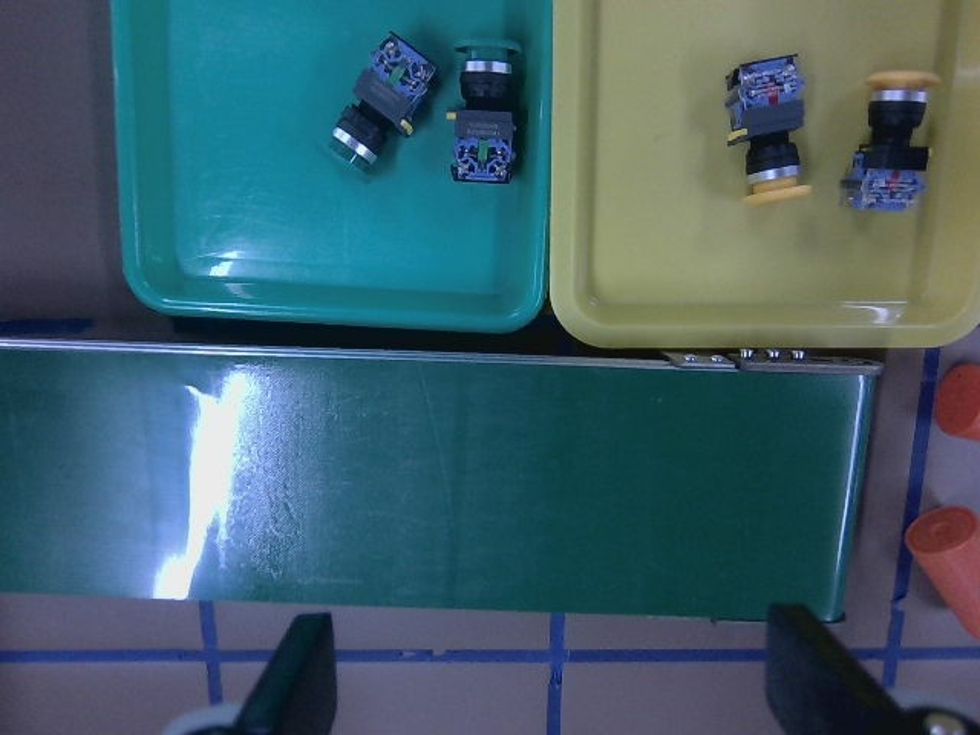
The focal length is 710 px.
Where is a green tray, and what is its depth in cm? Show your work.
Location: (247, 222)
Edge pixels: (120, 166), (547, 166)
Size in the image = 547 - 120 = 427 px
Actual size ≈ 24.7 cm
Distance = focal length × actual size / size in the image = 710 × 24.7 / 427 = 41.1 cm
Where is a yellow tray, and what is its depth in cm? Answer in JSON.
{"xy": [662, 256], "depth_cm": 44.2}
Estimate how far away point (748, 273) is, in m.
0.444
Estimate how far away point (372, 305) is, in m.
0.432
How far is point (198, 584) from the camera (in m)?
0.415
